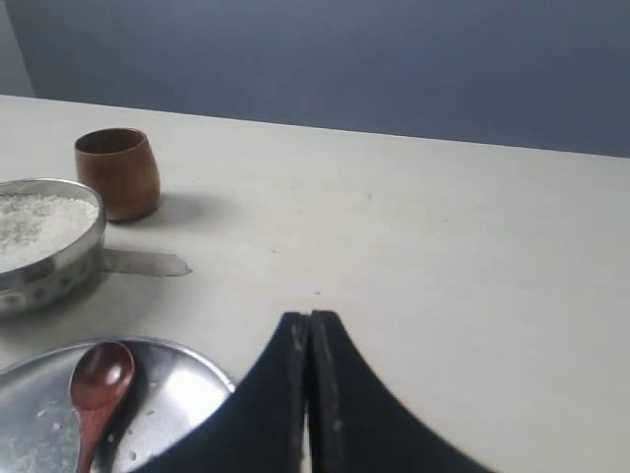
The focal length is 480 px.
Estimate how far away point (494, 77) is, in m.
0.83
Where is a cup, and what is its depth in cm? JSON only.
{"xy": [114, 158], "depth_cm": 44.4}
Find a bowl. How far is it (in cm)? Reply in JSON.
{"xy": [31, 286], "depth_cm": 33.8}
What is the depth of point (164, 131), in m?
0.68
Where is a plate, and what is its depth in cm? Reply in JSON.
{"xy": [178, 389], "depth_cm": 31.4}
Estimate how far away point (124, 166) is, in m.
0.45
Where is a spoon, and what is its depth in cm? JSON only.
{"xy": [103, 373], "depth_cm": 31.8}
